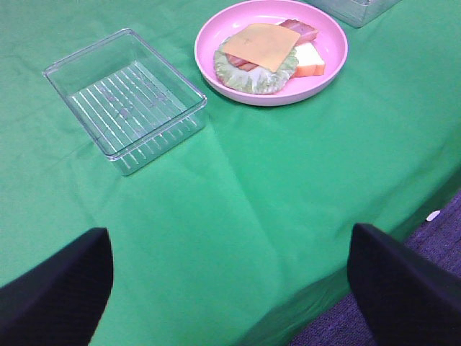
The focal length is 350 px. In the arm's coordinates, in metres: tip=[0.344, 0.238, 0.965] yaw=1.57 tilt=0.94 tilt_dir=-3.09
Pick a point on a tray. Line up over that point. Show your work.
Tray: at (126, 101)
Where the gripper would land: (240, 337)
Gap right in the image ≈ -0.153 m
Gap up in the image ≈ 0.290 m
Image right, in the arm's axes = (cos(yaw), sin(yaw)) = (cos(1.57), sin(1.57)) = (0.001, 1.000)
Image up, in the arm's axes = (-sin(yaw), cos(yaw)) = (-1.000, 0.001)
Move = gap right · image right + gap up · image up = -0.153 · (0.001, 1.000) + 0.290 · (-1.000, 0.001) = (-0.290, -0.153) m
Goal = tip + move = (0.344, 0.238) + (-0.290, -0.153) = (0.054, 0.085) m
Length of the move = √((-0.290)² + (-0.153)²) = 0.328 m
Lined up already (within 0.02 m)? 0.328 ≥ 0.02, so no
